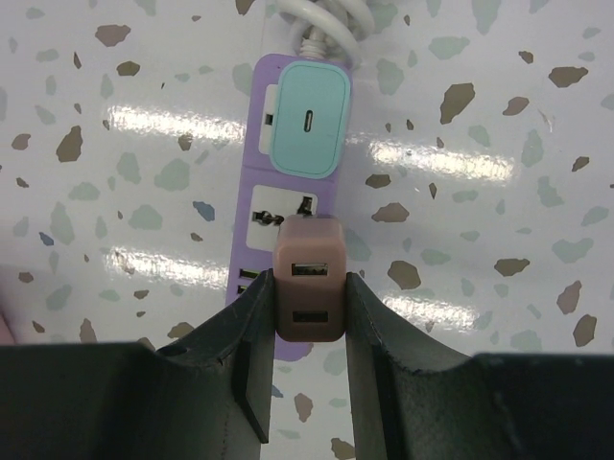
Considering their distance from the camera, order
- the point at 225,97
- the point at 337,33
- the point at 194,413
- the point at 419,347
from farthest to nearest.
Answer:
the point at 225,97 → the point at 337,33 → the point at 419,347 → the point at 194,413

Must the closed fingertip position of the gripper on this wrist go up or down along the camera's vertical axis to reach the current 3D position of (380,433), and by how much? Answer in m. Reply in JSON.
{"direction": "down", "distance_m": 0.018}

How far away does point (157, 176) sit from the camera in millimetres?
228

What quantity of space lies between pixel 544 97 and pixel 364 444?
205mm

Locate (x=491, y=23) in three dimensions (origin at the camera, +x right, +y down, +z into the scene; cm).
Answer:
(9.4, -11.3, 19.8)

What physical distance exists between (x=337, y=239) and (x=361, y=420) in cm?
6.0

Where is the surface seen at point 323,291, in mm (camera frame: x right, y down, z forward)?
(3, 20, 134)

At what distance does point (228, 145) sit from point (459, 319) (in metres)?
0.174

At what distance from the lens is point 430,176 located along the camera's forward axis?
0.706ft

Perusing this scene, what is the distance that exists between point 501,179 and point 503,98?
44 millimetres

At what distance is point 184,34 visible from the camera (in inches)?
8.33

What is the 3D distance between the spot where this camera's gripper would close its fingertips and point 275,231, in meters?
0.055

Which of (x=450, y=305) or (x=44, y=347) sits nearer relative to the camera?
(x=44, y=347)

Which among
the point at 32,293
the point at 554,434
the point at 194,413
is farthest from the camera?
the point at 32,293

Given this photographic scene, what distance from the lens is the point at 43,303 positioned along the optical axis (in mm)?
250

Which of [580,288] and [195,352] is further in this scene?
[580,288]

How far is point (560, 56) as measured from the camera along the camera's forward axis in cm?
19.8

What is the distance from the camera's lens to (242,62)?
0.212 m

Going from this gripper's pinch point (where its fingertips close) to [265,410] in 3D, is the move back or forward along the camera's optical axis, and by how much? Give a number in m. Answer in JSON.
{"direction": "back", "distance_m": 0.041}

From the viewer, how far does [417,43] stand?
0.666ft

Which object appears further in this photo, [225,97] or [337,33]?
[225,97]

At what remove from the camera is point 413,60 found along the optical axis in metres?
0.205

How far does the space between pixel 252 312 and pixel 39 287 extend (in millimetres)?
223

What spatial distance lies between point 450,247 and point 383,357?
0.169 metres

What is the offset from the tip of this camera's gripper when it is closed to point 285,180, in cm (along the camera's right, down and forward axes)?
(-1.3, -4.6, 4.2)

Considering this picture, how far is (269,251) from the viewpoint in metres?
0.199

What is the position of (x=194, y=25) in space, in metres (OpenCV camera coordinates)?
(-0.068, -0.119, 0.210)
